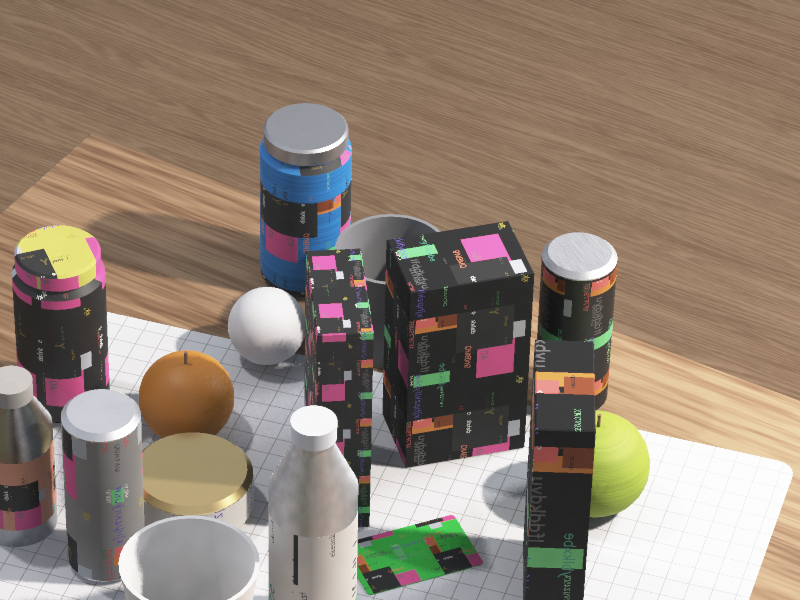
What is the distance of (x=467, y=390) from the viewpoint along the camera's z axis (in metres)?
2.500

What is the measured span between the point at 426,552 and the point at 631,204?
1415 mm

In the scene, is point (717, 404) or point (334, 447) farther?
point (717, 404)

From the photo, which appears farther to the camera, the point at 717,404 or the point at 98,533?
the point at 717,404

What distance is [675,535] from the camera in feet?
8.142

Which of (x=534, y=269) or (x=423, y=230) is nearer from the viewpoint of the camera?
(x=423, y=230)

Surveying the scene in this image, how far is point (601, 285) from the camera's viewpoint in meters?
2.501

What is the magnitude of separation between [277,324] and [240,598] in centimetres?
32.7

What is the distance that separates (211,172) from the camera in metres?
3.859

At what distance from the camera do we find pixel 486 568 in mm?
2452

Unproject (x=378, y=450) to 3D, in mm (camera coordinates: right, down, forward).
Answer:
(-15, 107, 2544)

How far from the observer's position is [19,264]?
2.484 metres

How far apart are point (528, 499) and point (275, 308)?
295 millimetres

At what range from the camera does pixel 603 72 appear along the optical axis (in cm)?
402.0

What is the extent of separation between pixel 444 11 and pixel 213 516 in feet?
5.699

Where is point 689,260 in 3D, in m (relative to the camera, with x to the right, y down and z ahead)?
(0.304, -0.041, 3.757)

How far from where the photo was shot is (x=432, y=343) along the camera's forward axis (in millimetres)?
2464
